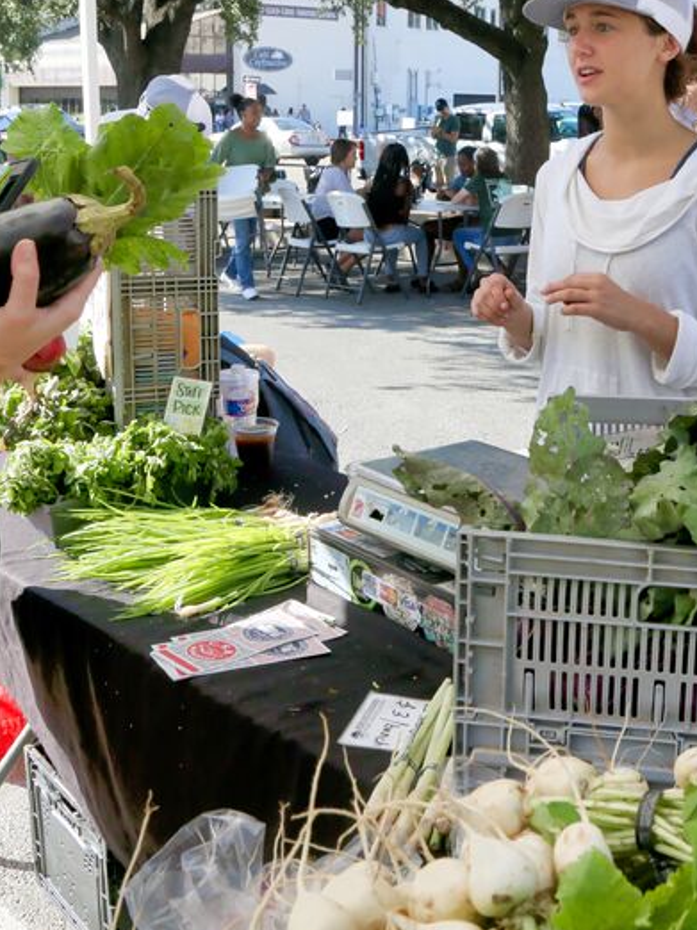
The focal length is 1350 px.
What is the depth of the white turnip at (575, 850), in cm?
122.5
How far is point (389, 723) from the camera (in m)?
1.915
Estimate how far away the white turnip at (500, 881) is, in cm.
120.5
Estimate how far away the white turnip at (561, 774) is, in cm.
136.6
